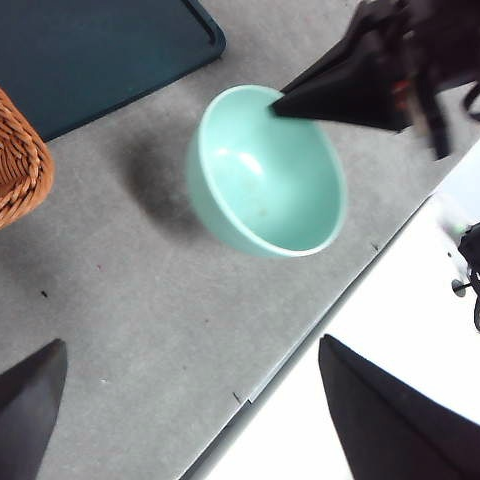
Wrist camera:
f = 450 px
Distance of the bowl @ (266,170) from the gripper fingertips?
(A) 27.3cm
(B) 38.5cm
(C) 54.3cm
A
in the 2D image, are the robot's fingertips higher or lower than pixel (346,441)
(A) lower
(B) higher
B
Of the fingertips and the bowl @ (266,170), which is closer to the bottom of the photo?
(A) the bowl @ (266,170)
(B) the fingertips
B
